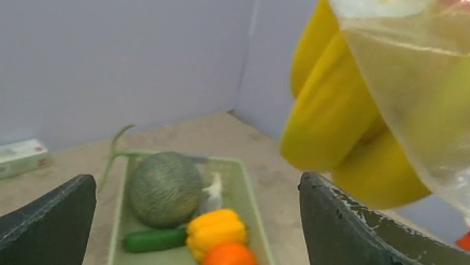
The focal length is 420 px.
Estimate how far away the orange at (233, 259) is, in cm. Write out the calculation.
True size: about 7.0 cm
Edge pixels: (203, 259), (255, 259)
Size in the image = 255 - 203 = 52 px
Distance from the camera = focal length * true size / size in the image = 420 * 7.0 / 52 = 56.5 cm
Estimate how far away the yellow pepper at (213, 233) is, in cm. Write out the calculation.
True size: about 9.0 cm
Edge pixels: (186, 244), (242, 222)
Size in the image = sqrt((242 - 186)^2 + (244 - 222)^2) = 60 px
Distance from the camera = focal length * true size / size in the image = 420 * 9.0 / 60 = 63.0 cm
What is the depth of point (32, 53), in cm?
73.7
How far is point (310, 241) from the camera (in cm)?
13.3
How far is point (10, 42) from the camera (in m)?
0.70
